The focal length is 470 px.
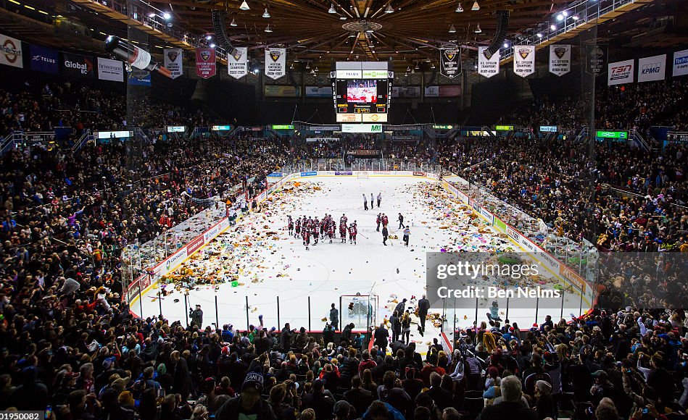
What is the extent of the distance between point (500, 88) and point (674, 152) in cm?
2793

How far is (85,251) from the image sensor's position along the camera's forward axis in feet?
46.4

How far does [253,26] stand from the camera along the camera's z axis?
27.5 m

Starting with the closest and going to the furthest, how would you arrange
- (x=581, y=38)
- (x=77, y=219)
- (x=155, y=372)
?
1. (x=155, y=372)
2. (x=581, y=38)
3. (x=77, y=219)

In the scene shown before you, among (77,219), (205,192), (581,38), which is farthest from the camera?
(205,192)

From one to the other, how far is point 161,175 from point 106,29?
392 inches

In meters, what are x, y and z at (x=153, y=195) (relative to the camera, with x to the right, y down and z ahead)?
(-8.83, -0.66, 21.76)

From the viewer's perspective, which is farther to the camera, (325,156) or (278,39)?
(325,156)

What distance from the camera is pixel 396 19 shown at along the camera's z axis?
2319 centimetres

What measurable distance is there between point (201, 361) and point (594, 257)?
399 inches

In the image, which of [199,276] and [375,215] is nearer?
[199,276]

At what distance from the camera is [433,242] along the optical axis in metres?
21.1

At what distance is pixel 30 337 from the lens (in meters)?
7.47

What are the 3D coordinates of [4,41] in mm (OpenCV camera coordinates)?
(-15701, -7807, 21801)

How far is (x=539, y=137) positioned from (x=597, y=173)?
1443cm

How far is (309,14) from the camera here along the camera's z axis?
22.2 meters

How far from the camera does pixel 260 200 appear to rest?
103ft

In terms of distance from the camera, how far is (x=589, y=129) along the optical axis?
1236 centimetres

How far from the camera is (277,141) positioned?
53.4 m

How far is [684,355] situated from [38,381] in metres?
8.97

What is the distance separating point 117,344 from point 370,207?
71.8ft

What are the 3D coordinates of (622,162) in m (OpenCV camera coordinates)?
(15.16, -2.59, 25.00)
